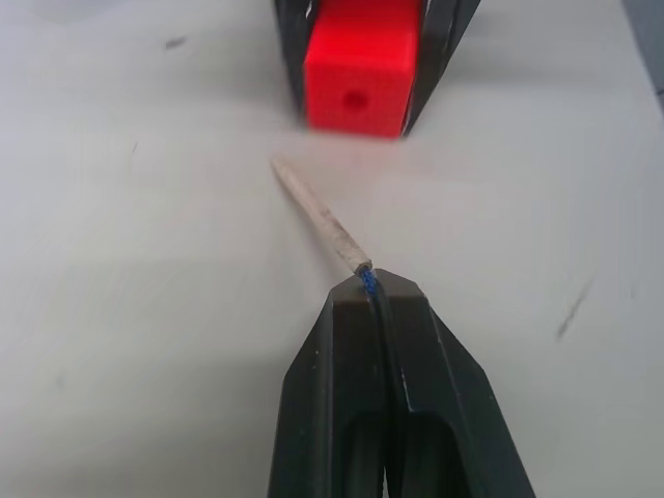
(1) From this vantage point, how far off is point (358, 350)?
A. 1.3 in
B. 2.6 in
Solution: B
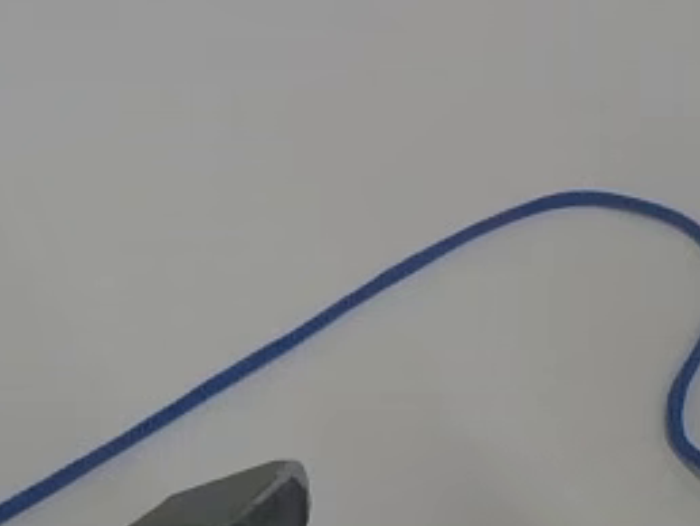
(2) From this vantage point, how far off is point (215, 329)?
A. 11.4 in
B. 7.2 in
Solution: B
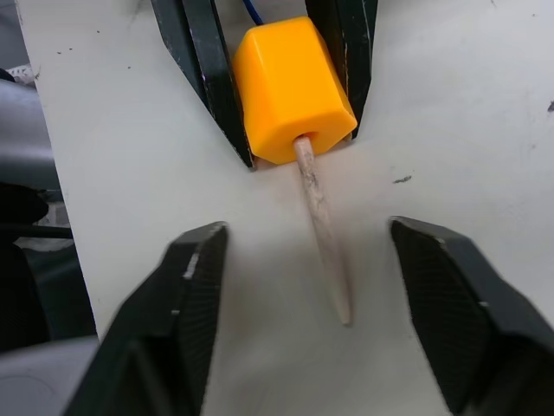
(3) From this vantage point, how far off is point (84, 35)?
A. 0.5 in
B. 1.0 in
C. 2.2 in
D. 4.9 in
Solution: D
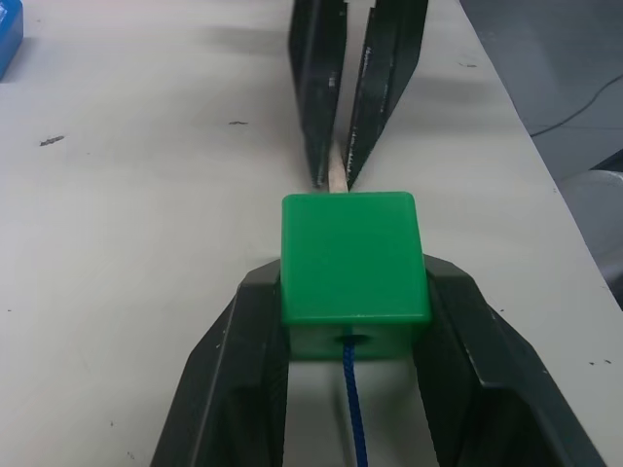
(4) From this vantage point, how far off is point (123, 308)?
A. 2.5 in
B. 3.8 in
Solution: B
